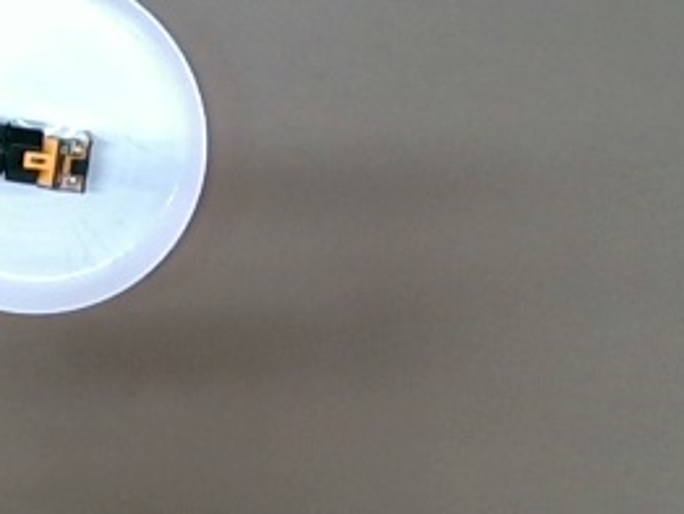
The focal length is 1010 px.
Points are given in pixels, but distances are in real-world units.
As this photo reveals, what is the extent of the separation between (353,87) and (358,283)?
0.110m

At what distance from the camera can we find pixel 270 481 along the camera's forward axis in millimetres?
599

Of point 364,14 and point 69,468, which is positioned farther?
point 69,468

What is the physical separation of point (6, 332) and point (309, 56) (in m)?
0.228

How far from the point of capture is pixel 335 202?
0.565 m

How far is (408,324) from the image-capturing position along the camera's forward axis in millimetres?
589

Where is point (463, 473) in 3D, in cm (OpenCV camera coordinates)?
(7.0, 12.9, 61.8)

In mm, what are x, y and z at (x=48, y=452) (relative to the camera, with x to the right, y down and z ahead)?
(-171, 115, 573)

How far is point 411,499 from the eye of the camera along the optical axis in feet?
2.022

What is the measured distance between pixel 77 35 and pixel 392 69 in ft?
0.555

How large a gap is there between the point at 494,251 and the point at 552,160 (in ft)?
0.193

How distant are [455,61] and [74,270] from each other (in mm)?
236

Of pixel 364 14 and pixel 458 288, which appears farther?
pixel 458 288

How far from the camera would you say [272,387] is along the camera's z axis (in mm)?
585

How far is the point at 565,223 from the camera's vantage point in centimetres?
58.9

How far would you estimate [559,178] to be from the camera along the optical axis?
58.2 cm

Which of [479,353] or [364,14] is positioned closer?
[364,14]

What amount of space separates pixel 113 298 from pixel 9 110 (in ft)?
0.390

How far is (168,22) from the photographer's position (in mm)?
525

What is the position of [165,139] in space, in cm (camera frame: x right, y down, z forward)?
(-9.5, -6.3, 53.8)

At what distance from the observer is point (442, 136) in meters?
0.566
